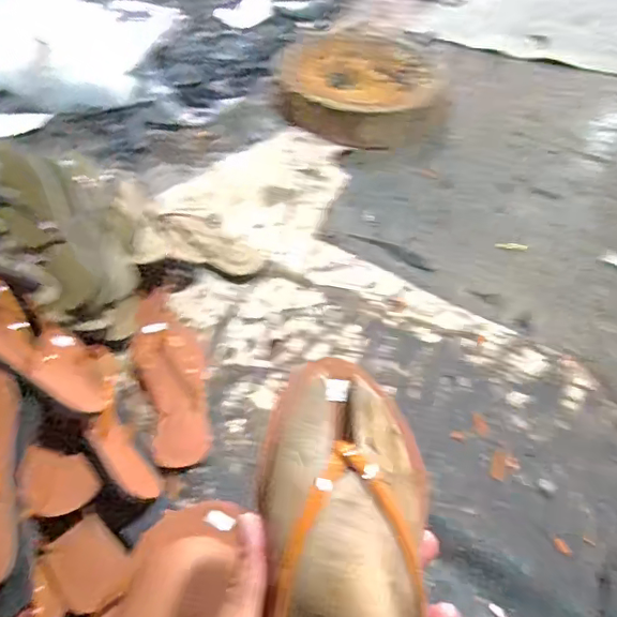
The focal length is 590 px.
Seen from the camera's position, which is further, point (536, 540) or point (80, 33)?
point (80, 33)

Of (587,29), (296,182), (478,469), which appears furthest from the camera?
(587,29)

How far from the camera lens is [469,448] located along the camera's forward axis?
0.737 m

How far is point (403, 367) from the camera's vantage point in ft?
2.693

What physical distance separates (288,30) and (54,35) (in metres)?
0.574

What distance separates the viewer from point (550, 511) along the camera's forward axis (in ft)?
2.208

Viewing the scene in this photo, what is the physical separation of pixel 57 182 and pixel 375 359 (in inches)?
19.15

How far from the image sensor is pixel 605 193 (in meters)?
1.095

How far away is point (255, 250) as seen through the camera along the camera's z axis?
979mm

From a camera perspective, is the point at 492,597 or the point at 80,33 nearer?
the point at 492,597

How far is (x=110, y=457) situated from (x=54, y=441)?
6.0 cm

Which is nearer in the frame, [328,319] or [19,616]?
[19,616]

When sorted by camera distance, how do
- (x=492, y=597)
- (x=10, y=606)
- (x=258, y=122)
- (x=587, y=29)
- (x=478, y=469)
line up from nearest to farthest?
(x=10, y=606) < (x=492, y=597) < (x=478, y=469) < (x=258, y=122) < (x=587, y=29)

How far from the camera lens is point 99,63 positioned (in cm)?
140.8

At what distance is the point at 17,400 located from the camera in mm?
597

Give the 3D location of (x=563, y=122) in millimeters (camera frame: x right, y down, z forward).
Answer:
(527, -383, 1227)

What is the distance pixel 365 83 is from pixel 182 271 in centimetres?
64.2

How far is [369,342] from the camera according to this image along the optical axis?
85.3 cm

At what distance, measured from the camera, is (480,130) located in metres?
1.214

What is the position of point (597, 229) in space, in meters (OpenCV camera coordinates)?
(0.491, -0.134, 1.013)

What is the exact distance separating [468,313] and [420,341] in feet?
0.316

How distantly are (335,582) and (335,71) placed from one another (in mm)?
1233

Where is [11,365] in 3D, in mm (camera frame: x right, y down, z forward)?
(-301, 58, 602)
